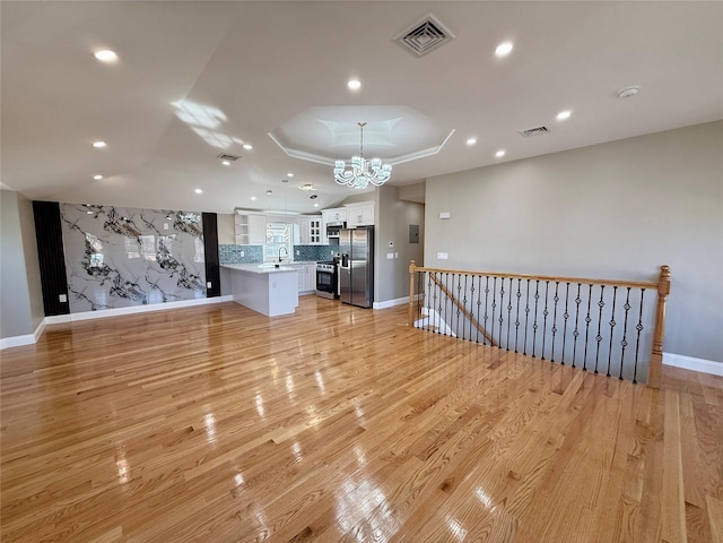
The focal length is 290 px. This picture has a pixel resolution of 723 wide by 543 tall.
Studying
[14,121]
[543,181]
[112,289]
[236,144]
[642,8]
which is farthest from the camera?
[112,289]

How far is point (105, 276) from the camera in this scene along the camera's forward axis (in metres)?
5.87

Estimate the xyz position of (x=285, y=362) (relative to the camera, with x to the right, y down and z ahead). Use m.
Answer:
(-0.94, 1.12, 3.55)

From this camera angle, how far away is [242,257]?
7711 millimetres

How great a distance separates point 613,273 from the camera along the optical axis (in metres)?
3.89

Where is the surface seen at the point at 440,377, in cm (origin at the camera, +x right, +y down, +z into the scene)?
(85, 114, 311)

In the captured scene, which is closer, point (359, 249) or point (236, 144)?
point (236, 144)

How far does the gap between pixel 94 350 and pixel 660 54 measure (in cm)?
670

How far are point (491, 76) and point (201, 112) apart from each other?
2.64 metres

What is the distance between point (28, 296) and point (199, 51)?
16.2ft

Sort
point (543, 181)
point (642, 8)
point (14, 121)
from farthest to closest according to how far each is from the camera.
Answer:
point (543, 181) > point (14, 121) > point (642, 8)

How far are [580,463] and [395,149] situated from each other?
4.20 meters

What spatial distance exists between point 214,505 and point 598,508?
6.92ft

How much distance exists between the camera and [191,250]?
6.85 m

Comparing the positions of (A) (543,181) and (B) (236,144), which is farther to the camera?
(A) (543,181)

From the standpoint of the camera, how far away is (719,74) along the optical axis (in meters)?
2.28

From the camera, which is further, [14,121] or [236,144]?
[236,144]

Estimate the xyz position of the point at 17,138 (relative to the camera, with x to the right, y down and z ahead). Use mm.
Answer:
(-2867, -1106, 2402)

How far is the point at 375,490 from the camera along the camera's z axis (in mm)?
1692

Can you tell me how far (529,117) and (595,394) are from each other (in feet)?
9.27

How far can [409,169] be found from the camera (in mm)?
5102

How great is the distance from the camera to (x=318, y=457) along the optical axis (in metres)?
1.96

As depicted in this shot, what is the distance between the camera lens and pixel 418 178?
5844mm
